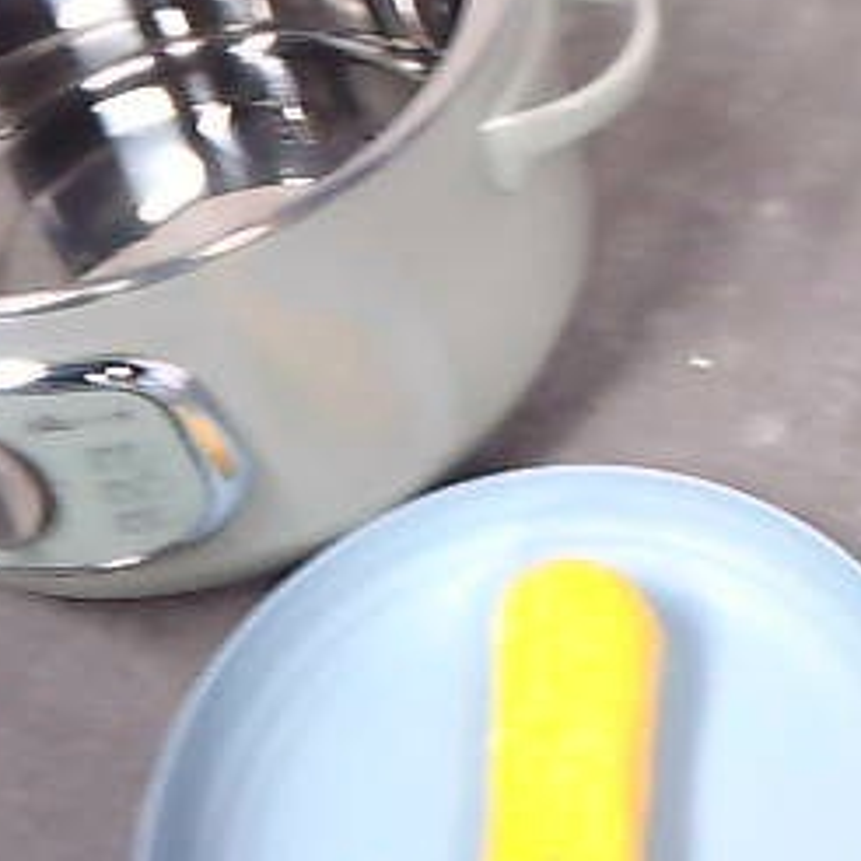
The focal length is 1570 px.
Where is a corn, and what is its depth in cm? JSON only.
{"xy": [579, 642], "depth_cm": 38.3}
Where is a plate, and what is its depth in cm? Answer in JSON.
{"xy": [306, 852], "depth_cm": 39.4}
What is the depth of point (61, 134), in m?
0.530
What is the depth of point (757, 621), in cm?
41.5
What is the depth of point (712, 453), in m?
0.464
